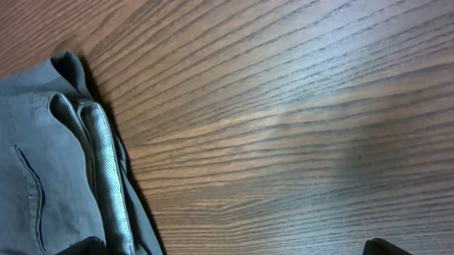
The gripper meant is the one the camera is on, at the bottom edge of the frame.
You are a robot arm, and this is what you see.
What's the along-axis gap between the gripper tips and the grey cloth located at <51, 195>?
about 7.1 inches
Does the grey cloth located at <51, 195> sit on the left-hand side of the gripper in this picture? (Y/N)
Y
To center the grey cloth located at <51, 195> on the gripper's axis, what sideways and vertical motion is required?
left by 8.0 inches / down by 3.9 inches
